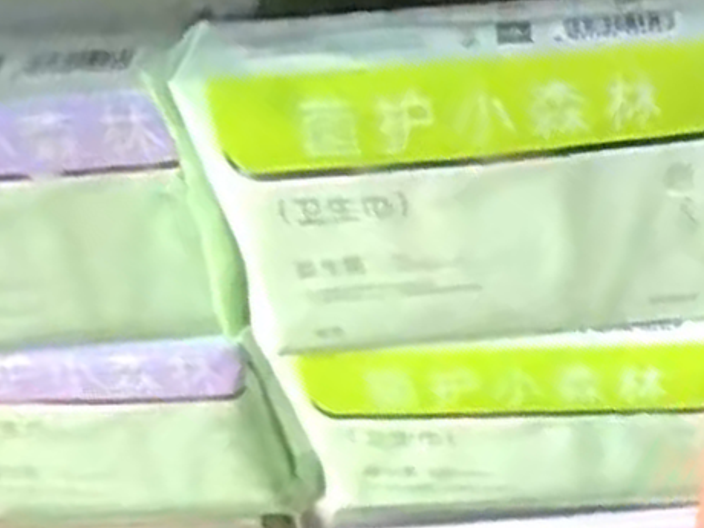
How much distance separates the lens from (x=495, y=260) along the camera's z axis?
33.7cm

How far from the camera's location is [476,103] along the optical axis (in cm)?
31.1

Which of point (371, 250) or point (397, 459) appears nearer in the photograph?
point (371, 250)

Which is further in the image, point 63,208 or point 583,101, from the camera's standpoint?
point 63,208

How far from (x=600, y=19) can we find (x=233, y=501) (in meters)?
0.220

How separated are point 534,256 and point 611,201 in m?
0.028

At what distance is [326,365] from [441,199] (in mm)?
76

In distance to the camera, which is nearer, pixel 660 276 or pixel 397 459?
pixel 660 276

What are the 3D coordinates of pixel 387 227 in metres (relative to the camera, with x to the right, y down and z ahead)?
(0.011, -0.010, 0.333)

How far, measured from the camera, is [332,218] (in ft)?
1.089

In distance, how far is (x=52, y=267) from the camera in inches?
14.77

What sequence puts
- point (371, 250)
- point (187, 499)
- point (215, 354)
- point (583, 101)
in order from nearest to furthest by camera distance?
point (583, 101) → point (371, 250) → point (215, 354) → point (187, 499)

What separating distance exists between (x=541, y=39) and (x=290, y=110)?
67 mm

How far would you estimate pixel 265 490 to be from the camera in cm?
42.8

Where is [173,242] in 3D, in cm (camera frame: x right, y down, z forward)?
(-4.9, -0.5, 36.6)

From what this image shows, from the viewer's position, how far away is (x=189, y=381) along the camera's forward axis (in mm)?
401

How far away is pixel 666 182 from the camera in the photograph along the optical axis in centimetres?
31.9

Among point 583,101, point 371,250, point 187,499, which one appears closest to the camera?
point 583,101

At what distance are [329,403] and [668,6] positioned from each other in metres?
0.164

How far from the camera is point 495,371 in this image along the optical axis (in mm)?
363

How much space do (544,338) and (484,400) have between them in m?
0.032

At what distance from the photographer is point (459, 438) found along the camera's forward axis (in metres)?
0.387

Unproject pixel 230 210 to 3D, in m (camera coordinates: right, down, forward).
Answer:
(-0.031, -0.014, 0.339)
